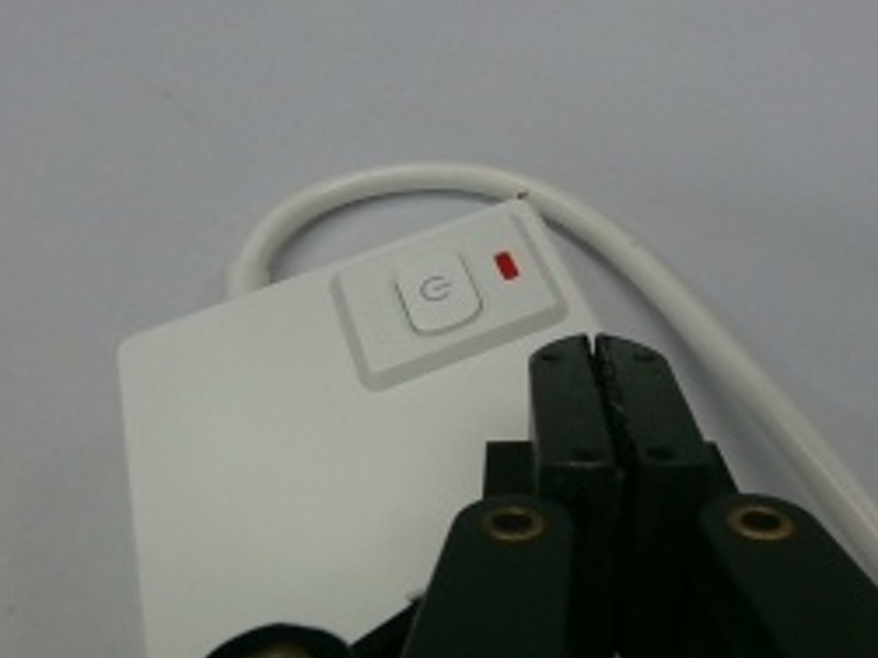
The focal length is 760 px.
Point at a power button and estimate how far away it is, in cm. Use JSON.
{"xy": [439, 292], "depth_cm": 13.9}
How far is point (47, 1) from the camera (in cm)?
26.1
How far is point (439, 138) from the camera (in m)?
0.202
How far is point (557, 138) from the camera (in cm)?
19.8
